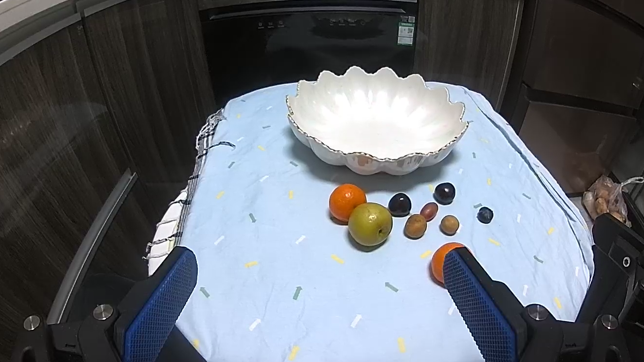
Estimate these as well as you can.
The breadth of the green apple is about 46 millimeters.
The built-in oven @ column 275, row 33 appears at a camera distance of 739 millimeters.
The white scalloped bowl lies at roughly 514 millimeters from the camera.
